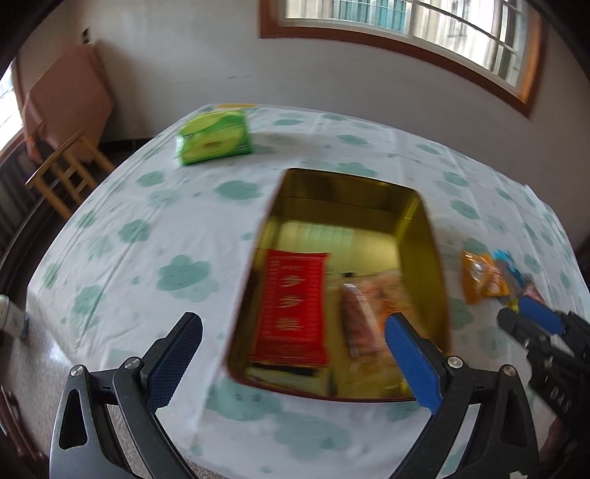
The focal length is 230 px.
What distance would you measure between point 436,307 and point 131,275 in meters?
0.338

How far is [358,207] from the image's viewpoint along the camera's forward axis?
0.295 meters

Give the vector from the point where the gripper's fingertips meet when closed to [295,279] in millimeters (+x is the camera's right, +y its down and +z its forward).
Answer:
(2, -10, 67)

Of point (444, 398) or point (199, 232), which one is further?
point (199, 232)

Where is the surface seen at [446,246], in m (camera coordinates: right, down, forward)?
(0.210, -0.006, 0.263)

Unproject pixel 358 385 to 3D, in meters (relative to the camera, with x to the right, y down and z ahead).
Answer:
(0.057, 0.118, 0.169)

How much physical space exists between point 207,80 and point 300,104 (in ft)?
2.050

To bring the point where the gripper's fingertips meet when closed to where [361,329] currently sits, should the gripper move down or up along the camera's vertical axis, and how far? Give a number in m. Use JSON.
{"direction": "down", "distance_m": 0.032}

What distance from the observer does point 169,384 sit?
0.068 m

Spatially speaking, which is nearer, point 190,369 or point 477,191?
point 190,369

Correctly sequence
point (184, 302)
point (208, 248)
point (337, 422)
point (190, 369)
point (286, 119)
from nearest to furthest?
1. point (337, 422)
2. point (190, 369)
3. point (184, 302)
4. point (208, 248)
5. point (286, 119)

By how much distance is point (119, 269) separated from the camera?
0.230 meters

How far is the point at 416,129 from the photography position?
95.7 cm

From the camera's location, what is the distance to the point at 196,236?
0.861 feet

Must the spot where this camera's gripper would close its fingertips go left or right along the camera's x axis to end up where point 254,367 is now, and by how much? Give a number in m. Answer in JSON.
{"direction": "left", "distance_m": 0.031}

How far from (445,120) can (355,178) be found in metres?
1.110

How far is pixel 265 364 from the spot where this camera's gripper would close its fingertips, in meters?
0.065

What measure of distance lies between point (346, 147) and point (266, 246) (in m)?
0.294

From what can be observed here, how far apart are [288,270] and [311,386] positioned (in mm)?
103

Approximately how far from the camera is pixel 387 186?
0.843ft

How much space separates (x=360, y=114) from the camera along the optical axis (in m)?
1.009

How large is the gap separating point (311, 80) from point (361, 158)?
91.3cm

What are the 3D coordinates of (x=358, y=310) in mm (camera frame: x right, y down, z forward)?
(55, 51, 185)

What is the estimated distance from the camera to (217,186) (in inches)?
12.60

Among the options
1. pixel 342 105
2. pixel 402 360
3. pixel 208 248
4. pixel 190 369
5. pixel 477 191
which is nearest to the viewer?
pixel 402 360

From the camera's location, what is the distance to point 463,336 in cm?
19.0

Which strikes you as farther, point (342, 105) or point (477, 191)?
point (342, 105)
